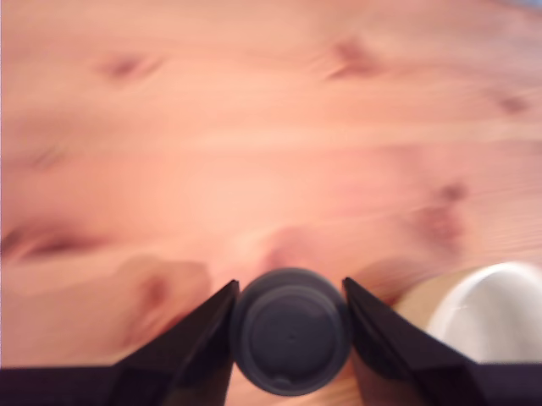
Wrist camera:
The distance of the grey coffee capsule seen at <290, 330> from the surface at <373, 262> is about 0.157 metres.
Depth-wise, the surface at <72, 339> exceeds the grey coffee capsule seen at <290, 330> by 0.075 metres.
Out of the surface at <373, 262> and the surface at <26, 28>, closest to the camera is the surface at <26, 28>.
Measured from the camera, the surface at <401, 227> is 0.255 metres away.
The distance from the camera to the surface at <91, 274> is 0.177 metres.
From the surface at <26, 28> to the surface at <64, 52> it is 0.020 metres.
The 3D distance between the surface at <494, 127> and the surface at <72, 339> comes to 0.328 metres.
